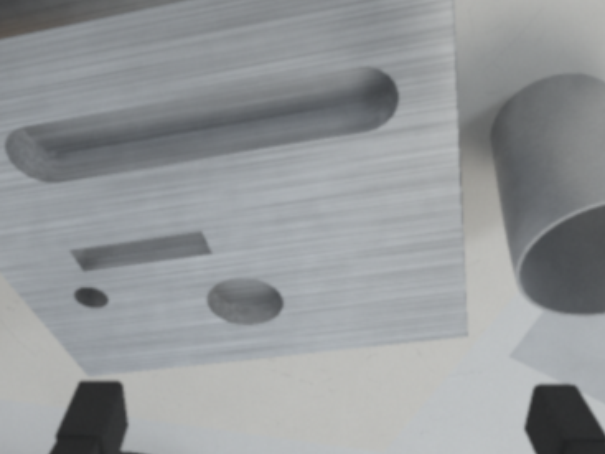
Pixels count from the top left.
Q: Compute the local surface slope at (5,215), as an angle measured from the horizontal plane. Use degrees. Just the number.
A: 0
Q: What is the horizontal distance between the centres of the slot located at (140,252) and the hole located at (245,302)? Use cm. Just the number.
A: 4.6
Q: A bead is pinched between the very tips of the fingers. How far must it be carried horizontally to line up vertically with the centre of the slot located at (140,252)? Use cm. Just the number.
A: 7.5
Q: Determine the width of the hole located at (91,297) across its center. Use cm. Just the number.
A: 1.3
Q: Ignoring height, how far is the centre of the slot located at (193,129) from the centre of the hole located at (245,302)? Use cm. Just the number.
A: 8.3
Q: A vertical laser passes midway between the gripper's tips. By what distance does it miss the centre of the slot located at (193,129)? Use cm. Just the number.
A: 4.2
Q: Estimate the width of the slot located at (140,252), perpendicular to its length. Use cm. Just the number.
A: 1.2
